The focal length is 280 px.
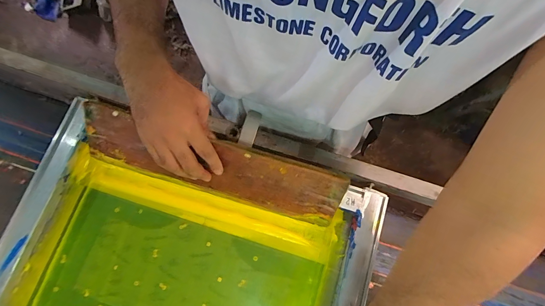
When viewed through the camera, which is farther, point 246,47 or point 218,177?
point 218,177

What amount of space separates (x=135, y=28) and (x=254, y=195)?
0.881ft

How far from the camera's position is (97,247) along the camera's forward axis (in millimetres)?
435

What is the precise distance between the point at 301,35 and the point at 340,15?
4.7cm

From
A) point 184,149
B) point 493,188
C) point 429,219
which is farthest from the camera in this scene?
point 184,149

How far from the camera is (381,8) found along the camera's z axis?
0.653 ft

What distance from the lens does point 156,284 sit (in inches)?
16.83

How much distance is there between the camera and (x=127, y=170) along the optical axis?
0.455m

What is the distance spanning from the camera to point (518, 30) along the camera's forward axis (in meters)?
0.186

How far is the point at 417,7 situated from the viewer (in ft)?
0.653

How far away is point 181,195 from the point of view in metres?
0.454

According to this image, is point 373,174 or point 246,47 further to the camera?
point 373,174

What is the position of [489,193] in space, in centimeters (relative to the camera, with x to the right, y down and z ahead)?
(18.3, 3.4, 24.0)

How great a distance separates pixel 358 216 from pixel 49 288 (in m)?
0.475

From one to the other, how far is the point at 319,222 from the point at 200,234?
0.188m

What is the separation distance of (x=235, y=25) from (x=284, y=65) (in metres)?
0.067

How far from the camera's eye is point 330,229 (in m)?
0.460

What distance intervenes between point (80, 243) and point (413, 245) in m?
0.468

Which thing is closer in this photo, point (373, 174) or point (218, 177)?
point (218, 177)

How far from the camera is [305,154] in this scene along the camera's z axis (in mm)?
501

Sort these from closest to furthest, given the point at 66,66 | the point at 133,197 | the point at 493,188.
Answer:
the point at 493,188 → the point at 133,197 → the point at 66,66

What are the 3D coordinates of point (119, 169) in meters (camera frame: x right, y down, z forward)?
(-0.246, 0.026, 0.455)

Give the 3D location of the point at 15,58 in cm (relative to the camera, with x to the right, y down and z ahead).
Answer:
(-45.8, -16.9, 50.5)
